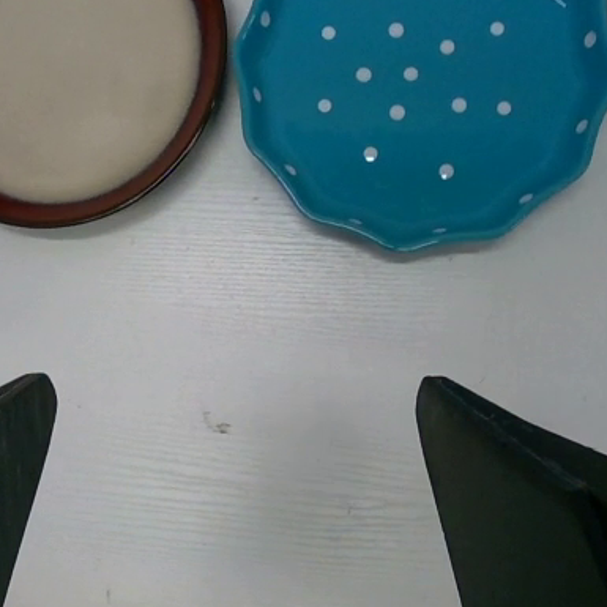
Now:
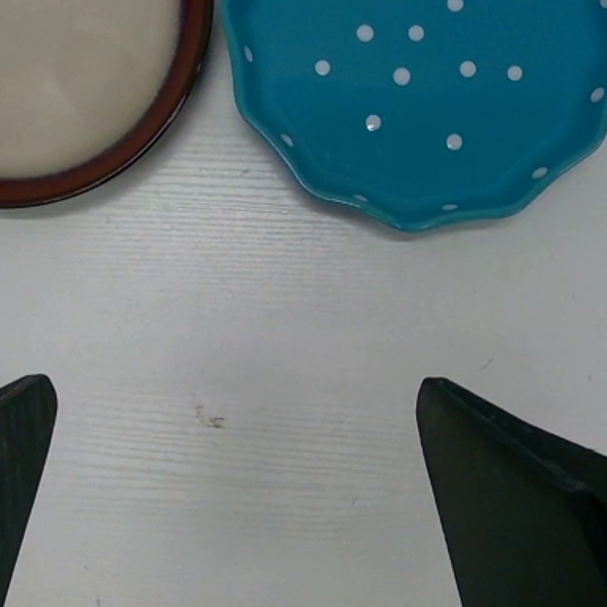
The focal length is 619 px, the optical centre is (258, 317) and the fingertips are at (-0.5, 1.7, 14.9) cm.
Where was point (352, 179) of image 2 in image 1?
[349, 205]
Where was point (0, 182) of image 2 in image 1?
[40, 205]
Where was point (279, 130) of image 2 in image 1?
[283, 161]
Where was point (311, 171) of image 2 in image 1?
[311, 197]
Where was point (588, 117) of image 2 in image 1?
[573, 147]
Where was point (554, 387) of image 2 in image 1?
[549, 405]
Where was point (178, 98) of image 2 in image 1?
[194, 133]
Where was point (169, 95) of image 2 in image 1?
[187, 131]
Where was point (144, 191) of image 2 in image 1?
[165, 216]
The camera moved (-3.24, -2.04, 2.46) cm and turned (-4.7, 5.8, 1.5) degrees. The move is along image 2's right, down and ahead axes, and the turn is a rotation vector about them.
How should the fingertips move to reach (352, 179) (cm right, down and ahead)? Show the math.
In image 1: (349, 205)
Lens distortion: small
Corrected for the turn = (349, 205) rotated by (4.7, -5.8, -1.5) degrees = (283, 151)
Disparity in x = 283 - 352 = -69 px
Pixels from centre = 283 - 258 = 25 px
Depth = (focal length · move right - pixels from centre · move ahead) / disparity = (619 · (-3.24) - 25 · 2.46) / (-69) = (-2005.56 - 61.5) / (-69) = -2067.06 / (-69) = 30.0 cm
Right of the camera = (x - centre x) · depth / focal length = (352 - 258) · 30.0 / 619 = 4.6 cm
Down from the camera = (y - centre y) · depth / focal length = (179 - 317) · 30.0 / 619 = -6.7 cm
Offset = (right, down, depth) - fingertips = (4.6, -6.7, 30.0) - (-0.5, 1.7, 14.9) = (5.1, -8.4, 15.1) cm
Between the fingers? no
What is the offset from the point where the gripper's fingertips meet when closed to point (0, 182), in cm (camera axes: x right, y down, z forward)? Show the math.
In image 1: (40, 205)
Lens distortion: small
Corrected for the turn = (40, 205) rotated by (4.7, -5.8, -1.5) degrees = (-42, 153)
Disparity in x = -42 - 0 = -42 px
Pixels from centre = -42 - 258 = -300 px
Depth = (focal length · move right - pixels from centre · move ahead) / disparity = (619 · (-3.24) - (-300) · 2.46) / (-42) = (-2005.56 - (-738)) / (-42) = -1267.56 / (-42) = 30.2 cm
Right of the camera ≈ -12.7 cm
Down from the camera ≈ -6.7 cm
Offset = (right, down, depth) - fingertips = (-12.7, -6.7, 30.2) - (-0.5, 1.7, 14.9) = (-12.2, -8.4, 15.3) cm
Between the fingers? no
